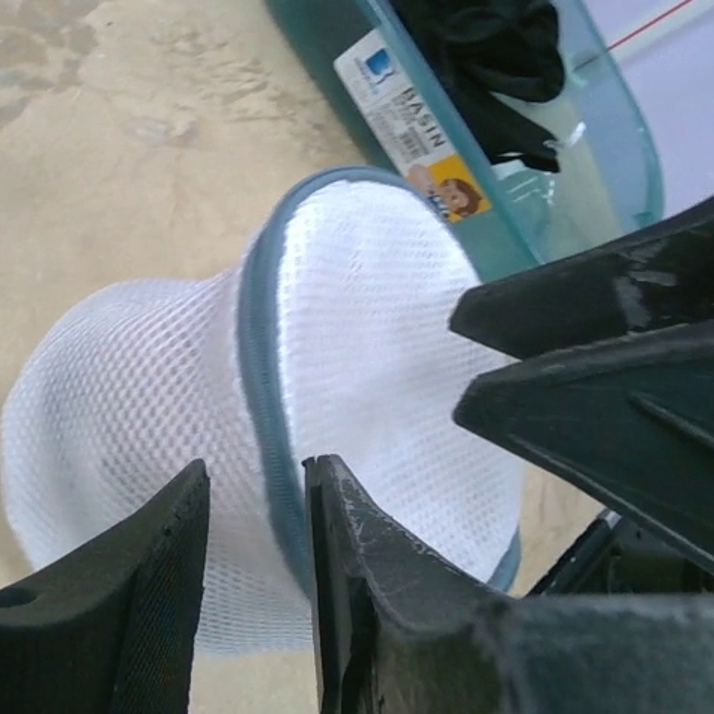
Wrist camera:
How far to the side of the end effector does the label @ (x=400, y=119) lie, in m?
right: 0.068 metres
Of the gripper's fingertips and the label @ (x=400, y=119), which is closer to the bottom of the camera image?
the gripper's fingertips
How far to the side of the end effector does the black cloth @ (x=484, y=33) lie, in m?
right: 0.136 metres
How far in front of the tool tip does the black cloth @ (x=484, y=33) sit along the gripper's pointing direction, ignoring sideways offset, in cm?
38.9 centimetres
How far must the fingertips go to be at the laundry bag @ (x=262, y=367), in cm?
2.9 centimetres
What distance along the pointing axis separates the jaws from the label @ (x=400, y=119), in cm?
28.7 centimetres
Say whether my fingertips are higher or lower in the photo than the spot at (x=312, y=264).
lower
